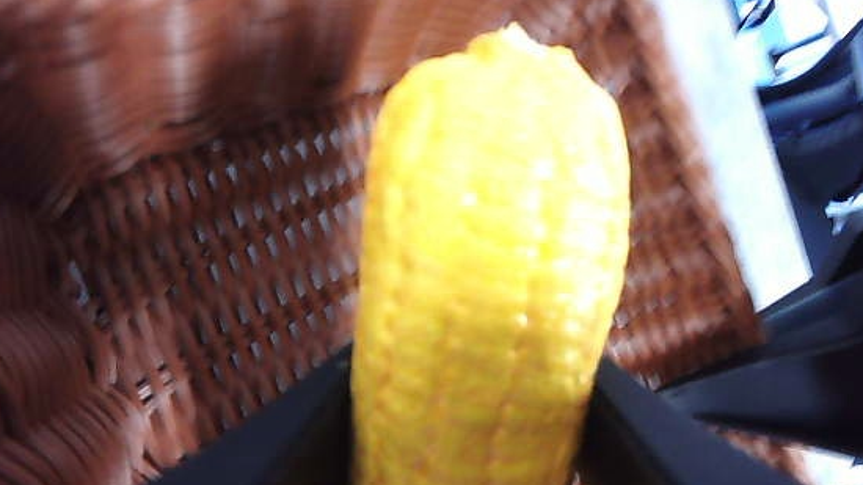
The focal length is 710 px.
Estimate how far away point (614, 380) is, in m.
0.128
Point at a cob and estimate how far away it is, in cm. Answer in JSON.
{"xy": [484, 314], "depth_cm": 11.1}
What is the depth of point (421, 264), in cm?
11.2
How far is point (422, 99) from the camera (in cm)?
11.4
